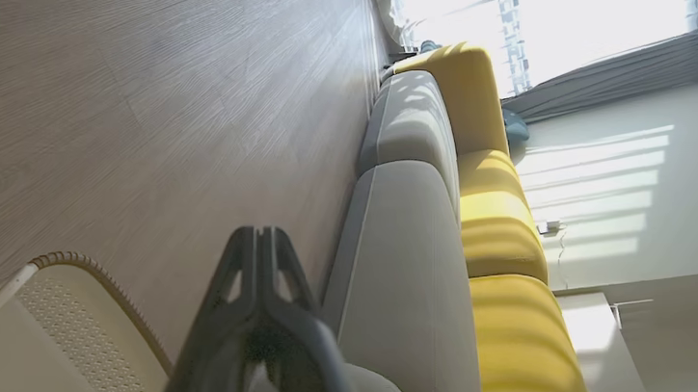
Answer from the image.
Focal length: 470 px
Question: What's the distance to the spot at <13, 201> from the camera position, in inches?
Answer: Roughly 20 in from the viewpoint.

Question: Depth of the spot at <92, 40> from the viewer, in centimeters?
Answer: It's 67 cm away.

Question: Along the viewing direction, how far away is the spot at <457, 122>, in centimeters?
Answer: I'd say 309 cm.

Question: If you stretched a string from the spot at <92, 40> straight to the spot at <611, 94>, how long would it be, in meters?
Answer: Approximately 4.10 m.

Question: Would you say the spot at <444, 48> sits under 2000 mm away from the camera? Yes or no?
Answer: No.

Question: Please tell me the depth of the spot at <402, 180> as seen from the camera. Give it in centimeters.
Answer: That's 176 cm.

